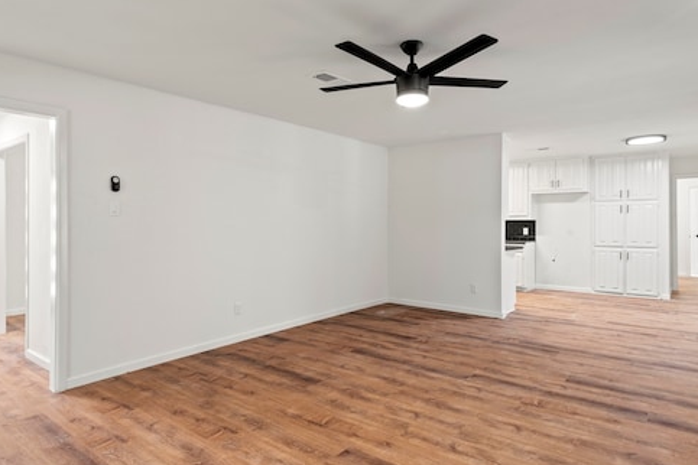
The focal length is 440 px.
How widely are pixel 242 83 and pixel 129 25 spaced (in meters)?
1.15

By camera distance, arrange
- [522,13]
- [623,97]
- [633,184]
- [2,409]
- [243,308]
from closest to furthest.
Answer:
1. [522,13]
2. [2,409]
3. [623,97]
4. [243,308]
5. [633,184]

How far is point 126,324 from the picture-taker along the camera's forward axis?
3.81 metres

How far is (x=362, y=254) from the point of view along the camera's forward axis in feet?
21.1

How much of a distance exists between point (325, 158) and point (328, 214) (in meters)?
0.75

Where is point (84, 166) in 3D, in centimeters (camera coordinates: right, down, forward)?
(-210, -53, 352)

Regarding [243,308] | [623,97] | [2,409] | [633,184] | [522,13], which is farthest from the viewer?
[633,184]

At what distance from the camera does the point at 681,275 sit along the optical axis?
979cm

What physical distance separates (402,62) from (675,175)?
713cm

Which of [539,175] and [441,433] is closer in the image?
[441,433]

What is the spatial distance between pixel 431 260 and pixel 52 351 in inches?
181

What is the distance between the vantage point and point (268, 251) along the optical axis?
5017 millimetres

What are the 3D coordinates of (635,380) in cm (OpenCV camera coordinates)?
(232, 119, 350)

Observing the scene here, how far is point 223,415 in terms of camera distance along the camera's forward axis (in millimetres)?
2995

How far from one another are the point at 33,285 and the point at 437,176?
490 centimetres

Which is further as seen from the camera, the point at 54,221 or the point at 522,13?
the point at 54,221

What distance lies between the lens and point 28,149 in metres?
4.19

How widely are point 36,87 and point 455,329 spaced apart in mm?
4623

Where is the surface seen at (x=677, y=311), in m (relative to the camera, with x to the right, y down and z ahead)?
(4.70, 1.12, 6.14)

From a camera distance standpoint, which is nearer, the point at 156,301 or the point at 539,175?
the point at 156,301

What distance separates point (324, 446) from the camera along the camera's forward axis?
258cm

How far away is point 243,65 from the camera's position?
10.7 feet

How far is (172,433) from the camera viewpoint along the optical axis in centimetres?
275
